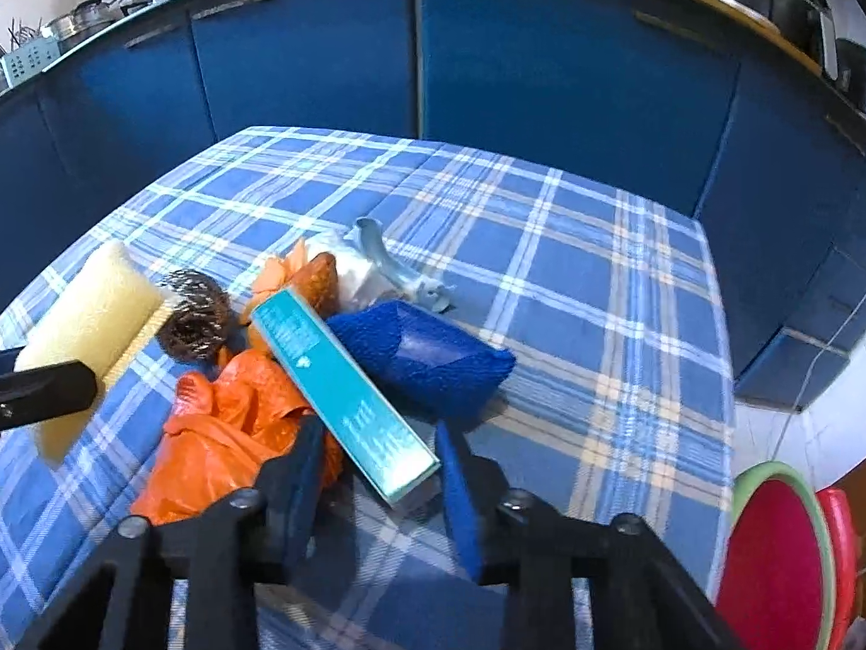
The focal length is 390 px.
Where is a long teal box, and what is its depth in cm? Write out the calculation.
Position in the image: (375, 435)
Edge pixels: (317, 413), (364, 374)
Span in the image = sqrt((364 - 317)**2 + (413 - 374)**2) = 61 px
True span ~ 1.9 cm
Depth = focal length * true span / span in the image = 390 * 1.9 / 61 = 12.1 cm
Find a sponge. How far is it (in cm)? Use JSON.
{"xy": [109, 310], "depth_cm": 11.9}
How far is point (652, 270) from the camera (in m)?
0.22
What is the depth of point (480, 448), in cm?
15.6
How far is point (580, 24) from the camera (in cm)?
32.1
